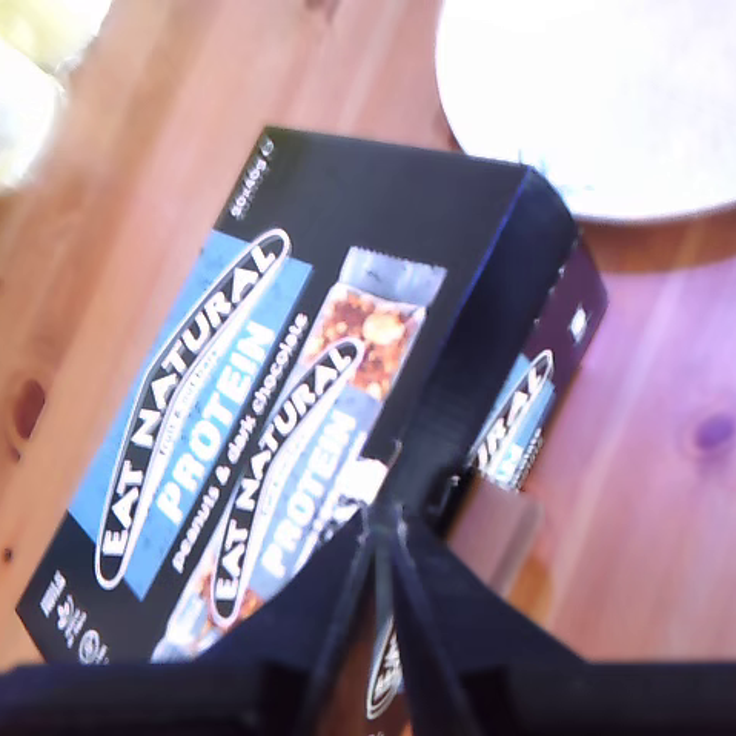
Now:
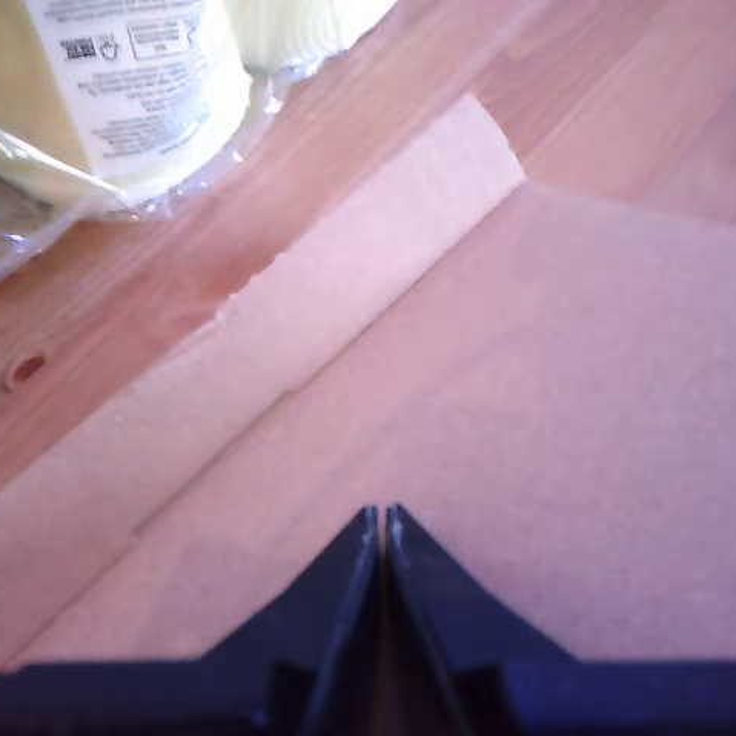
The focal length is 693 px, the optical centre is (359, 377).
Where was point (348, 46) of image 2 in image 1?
[97, 34]
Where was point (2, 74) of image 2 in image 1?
out of view
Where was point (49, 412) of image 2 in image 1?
[9, 303]
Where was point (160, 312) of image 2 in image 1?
[42, 235]
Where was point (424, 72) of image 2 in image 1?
[139, 37]
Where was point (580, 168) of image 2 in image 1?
[215, 75]
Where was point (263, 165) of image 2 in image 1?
[71, 131]
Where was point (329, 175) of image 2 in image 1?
[102, 125]
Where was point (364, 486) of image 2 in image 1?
[134, 286]
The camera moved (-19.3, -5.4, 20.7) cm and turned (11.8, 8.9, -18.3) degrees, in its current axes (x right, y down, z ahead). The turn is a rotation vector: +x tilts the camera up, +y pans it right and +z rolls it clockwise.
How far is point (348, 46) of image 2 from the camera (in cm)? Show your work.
Same point in image 1: (97, 34)
Lens distortion: small
Without the rotation = (97, 34) rotated by (-11.8, -8.9, 18.3) degrees = (96, 104)
Shift in x = 96 - 348 = -252 px
Pixels from centre = 96 - 359 = -263 px
Depth = (focal length * move right - pixels from centre * move ahead) / shift = (693 * (-19.3) - (-263) * 20.7) / (-252) = (-13374.9 - (-5444.1)) / (-252) = -7930.8 / (-252) = 31.5 cm
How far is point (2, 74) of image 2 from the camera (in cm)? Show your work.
Same point in image 1: out of view, so can't triangulate
Depth ~ 22.3 cm
